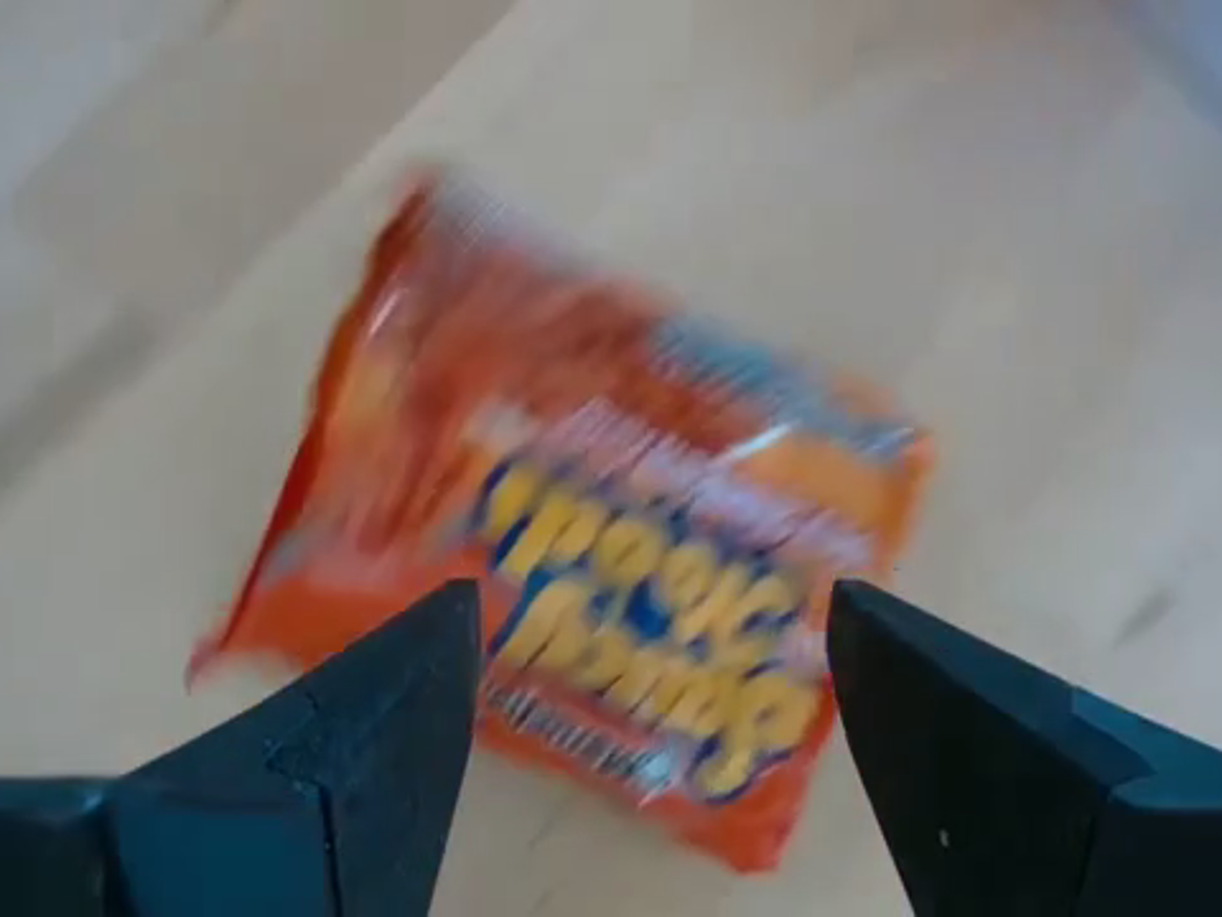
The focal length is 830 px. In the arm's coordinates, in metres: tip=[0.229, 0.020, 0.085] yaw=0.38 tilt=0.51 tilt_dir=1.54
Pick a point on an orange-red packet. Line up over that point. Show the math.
Orange-red packet: pixel (581, 612)
Where the gripper would land: (551, 592)
Offset right in the picture ≈ 0.007 m
Offset up in the picture ≈ -0.004 m
Picture right, in the arm's axes = (cos(yaw), sin(yaw)) = (cos(0.38), sin(0.38)) = (0.929, 0.371)
Picture up, in the arm's axes = (-sin(yaw), cos(yaw)) = (-0.371, 0.929)
Move = offset right × picture right + offset up × picture up = 0.007 × (0.929, 0.371) + (-0.004) × (-0.371, 0.929) = (0.008, -0.001) m
Goal = tip + move = (0.229, 0.020) + (0.008, -0.001) = (0.237, 0.019) m
Length of the move = √(0.008² + (-0.001)²) = 0.008 m
Lined up before moving (within 0.02 m)? 0.008 < 0.02, so yes
